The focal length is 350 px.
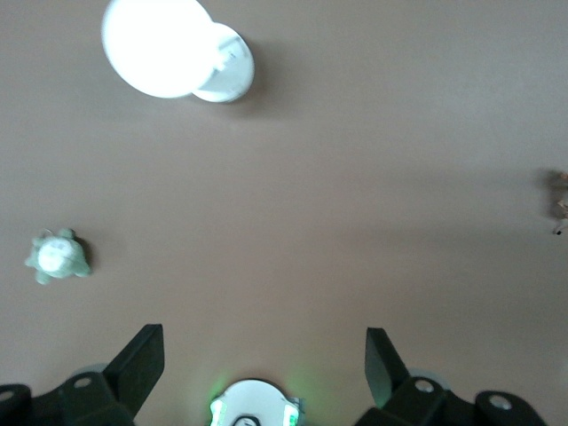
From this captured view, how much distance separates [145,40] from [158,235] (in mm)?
391

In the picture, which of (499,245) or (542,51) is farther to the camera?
(499,245)

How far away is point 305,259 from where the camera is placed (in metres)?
0.662

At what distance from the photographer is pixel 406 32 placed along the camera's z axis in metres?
0.553

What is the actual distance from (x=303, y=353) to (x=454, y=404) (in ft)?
2.147

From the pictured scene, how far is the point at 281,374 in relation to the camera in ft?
2.399

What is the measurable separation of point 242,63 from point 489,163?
454mm

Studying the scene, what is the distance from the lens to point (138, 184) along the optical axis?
2.108ft

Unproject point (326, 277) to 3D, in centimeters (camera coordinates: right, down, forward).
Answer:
(7.6, 11.8, 66.9)

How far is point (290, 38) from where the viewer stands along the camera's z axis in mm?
565

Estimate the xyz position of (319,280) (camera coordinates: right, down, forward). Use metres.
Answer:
(0.065, 0.123, 0.671)

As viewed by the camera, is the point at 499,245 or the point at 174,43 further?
the point at 499,245

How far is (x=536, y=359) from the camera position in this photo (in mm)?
689

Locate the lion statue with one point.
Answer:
(565, 213)

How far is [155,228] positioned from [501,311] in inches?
27.31

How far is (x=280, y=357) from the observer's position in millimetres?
721

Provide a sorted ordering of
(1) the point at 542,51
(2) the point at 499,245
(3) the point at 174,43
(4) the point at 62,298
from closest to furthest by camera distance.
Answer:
(3) the point at 174,43, (1) the point at 542,51, (2) the point at 499,245, (4) the point at 62,298

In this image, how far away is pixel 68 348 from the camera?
746 millimetres
